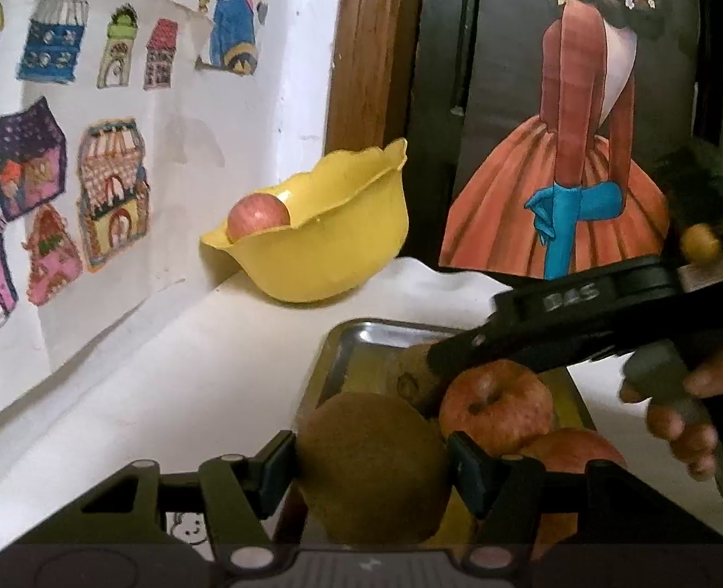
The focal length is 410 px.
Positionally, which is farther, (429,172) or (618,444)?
(429,172)

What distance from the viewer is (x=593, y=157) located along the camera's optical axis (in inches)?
28.64

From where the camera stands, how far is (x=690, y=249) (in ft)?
0.415

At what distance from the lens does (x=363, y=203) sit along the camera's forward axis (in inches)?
12.61

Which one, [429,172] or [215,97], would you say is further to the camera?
[429,172]

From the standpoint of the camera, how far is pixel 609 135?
0.707m

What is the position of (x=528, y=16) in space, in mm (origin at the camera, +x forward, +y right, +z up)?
(607, 312, 548)

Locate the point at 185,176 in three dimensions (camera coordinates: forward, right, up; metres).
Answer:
(0.344, -0.162, 0.112)

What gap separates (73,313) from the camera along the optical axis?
22.3 centimetres

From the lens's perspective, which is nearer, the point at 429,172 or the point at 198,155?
the point at 198,155

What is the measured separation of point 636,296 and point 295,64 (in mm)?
510

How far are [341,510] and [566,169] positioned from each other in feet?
2.705

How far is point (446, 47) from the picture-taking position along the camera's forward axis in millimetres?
636

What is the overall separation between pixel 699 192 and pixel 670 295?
0.169ft

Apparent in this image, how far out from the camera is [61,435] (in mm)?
198

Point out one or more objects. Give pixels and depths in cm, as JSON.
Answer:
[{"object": "red apple", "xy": [257, 216], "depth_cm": 38.1}, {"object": "brown kiwi", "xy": [371, 465], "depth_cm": 11.5}, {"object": "painted orange dress", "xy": [561, 179], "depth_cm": 74.7}, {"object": "yellow bowl", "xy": [324, 240], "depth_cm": 32.4}, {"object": "steel tray", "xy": [338, 355], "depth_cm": 31.0}]

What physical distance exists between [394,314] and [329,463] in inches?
11.55

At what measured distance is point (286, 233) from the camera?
1.012ft
